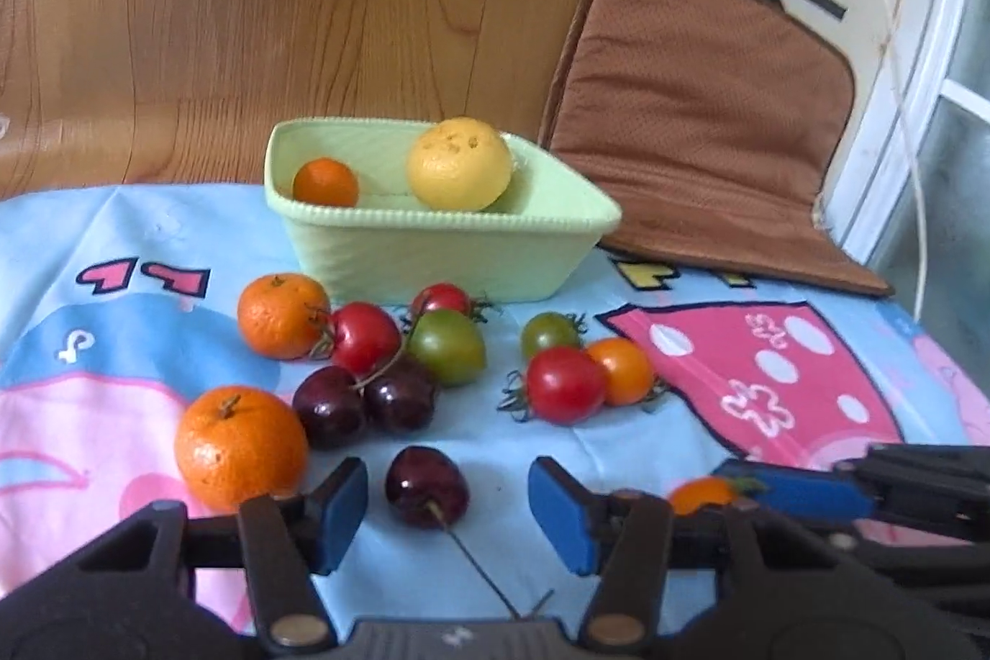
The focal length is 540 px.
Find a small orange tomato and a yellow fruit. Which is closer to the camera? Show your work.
Small orange tomato: pixel (629, 371), depth ~ 20.8 cm
Yellow fruit: pixel (462, 163), depth ~ 30.4 cm
Comparison: 20.8 < 30.4
Closer: small orange tomato
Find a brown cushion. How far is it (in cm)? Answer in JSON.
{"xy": [705, 108], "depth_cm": 41.8}
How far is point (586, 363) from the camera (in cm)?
19.9
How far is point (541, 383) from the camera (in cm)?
19.4
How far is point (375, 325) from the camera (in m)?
0.20
